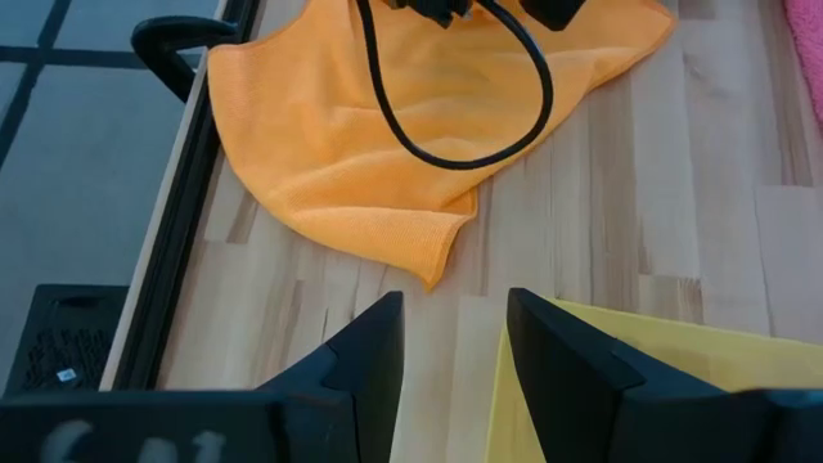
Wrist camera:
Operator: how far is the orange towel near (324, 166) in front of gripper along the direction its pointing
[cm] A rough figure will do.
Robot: Approx. 25 cm.
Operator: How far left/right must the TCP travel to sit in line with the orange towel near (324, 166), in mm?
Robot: Left by 87 mm.
